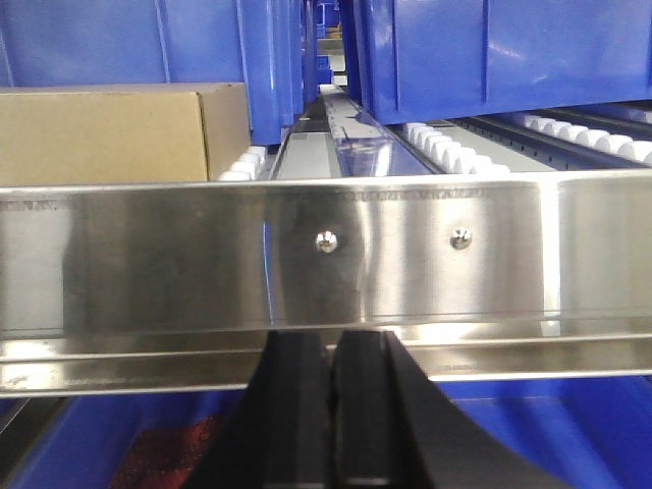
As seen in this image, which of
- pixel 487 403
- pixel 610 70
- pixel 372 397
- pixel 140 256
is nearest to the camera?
pixel 372 397

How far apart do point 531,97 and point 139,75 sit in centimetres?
42.4

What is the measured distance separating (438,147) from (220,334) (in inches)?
11.49

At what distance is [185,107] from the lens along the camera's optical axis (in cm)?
24.7

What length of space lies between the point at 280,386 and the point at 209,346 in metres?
0.140

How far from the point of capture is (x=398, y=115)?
57.3cm

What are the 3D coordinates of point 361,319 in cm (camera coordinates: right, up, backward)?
(1.5, -3.9, -21.3)

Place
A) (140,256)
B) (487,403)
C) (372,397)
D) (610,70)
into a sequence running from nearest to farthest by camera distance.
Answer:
(372,397)
(140,256)
(610,70)
(487,403)

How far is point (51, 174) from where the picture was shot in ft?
0.821

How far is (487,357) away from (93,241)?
0.571 ft

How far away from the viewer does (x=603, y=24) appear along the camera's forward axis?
563 mm

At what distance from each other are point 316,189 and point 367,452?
0.443ft

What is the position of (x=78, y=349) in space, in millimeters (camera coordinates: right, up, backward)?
(-104, -52, -216)

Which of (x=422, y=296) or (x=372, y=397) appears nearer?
(x=372, y=397)

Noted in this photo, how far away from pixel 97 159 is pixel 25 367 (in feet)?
0.326

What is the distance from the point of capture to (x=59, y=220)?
202 millimetres

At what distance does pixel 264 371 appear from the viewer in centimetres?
9.2

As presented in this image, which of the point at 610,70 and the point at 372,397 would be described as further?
the point at 610,70

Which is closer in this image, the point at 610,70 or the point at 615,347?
the point at 615,347

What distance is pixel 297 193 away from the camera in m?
0.200

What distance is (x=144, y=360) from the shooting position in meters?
0.219

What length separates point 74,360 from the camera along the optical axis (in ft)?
0.714

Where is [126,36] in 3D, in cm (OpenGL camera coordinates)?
(-15.1, 14.6, -38.8)
